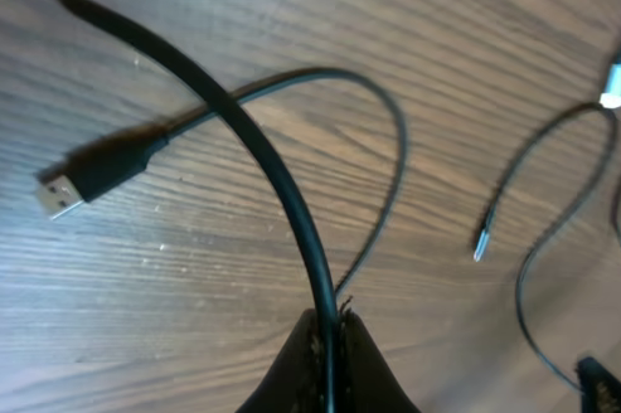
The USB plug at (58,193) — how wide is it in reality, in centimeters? Width-wise, the USB plug at (58,193) comes in at 1.8cm.
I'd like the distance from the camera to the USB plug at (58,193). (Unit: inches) The distance from the camera to the USB plug at (58,193) is 6.2in.
